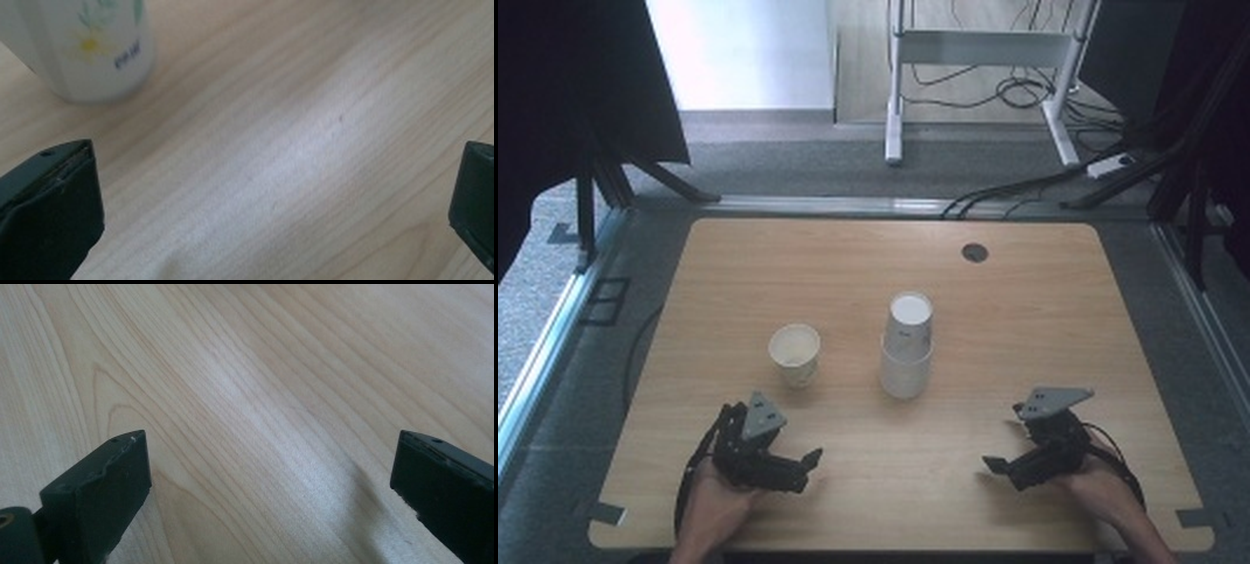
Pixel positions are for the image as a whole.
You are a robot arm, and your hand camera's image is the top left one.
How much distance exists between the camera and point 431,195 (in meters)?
0.136

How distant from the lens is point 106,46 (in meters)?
0.138

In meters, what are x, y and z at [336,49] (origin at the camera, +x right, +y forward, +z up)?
(0.044, 0.177, 0.044)

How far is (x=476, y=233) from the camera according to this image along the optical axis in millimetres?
81

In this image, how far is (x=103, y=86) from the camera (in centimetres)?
15.4

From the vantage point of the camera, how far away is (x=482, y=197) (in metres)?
0.079

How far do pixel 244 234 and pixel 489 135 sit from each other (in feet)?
0.371

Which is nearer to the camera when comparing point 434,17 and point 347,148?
point 347,148

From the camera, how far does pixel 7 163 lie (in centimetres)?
14.8

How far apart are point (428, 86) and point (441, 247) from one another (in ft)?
0.249

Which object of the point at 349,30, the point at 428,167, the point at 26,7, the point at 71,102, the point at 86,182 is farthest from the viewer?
the point at 349,30

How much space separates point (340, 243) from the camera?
0.128 m

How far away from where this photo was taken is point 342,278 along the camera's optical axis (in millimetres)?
121

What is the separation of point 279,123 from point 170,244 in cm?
6.7

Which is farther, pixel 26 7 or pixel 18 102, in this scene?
pixel 18 102

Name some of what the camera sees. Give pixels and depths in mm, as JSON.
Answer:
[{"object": "flower-printed cup", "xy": [72, 28], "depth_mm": 124}]

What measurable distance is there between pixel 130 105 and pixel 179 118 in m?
0.024

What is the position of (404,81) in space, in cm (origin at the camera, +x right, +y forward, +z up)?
(7.4, 16.6, 2.7)
